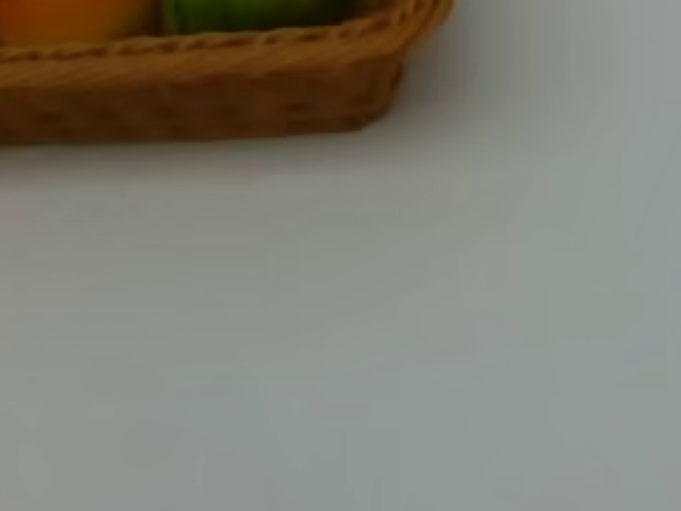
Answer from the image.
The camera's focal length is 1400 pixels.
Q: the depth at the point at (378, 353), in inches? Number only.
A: 18.5
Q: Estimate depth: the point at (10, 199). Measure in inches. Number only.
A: 21.4
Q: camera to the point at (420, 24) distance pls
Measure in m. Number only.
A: 0.479
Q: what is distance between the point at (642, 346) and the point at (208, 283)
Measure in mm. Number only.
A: 152
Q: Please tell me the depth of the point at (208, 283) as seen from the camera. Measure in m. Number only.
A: 0.501
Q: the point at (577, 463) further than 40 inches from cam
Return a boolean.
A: false
